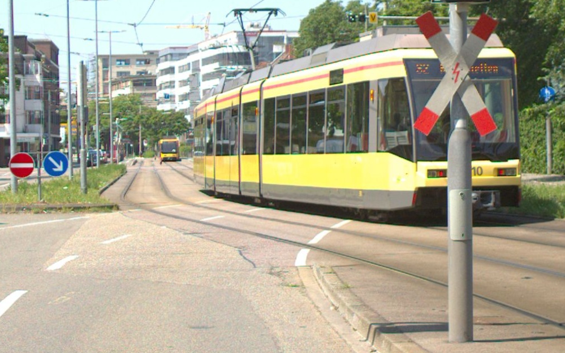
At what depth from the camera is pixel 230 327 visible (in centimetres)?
1563

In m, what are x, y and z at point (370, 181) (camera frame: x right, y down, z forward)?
(1.59, 0.10, 35.32)

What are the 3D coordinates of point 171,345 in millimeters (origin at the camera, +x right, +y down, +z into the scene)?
(-813, 1237, 14206)

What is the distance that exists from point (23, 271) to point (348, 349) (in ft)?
30.5

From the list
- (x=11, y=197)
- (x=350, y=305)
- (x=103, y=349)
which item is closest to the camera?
(x=103, y=349)

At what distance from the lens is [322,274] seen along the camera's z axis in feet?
70.5

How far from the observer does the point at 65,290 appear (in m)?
19.8

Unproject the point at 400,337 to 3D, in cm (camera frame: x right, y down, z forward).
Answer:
(83, 113, 1379)

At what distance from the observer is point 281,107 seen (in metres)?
44.6

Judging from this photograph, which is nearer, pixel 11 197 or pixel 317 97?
pixel 317 97

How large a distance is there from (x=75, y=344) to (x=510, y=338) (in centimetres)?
332

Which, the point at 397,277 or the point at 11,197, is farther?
the point at 11,197

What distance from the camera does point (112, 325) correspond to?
52.3 ft

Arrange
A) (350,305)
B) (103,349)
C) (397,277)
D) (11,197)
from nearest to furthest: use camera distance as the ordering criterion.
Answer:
1. (103,349)
2. (350,305)
3. (397,277)
4. (11,197)

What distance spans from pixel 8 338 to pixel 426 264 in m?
8.24

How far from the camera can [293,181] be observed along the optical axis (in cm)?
4294

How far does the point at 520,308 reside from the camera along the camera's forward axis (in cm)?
1635

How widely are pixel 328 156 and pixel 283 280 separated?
726 inches

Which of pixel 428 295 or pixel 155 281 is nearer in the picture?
pixel 428 295

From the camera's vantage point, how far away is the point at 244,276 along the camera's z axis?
70.0 ft

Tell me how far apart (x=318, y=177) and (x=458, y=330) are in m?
26.0

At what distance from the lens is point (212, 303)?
1795cm

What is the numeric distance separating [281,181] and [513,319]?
29609 mm
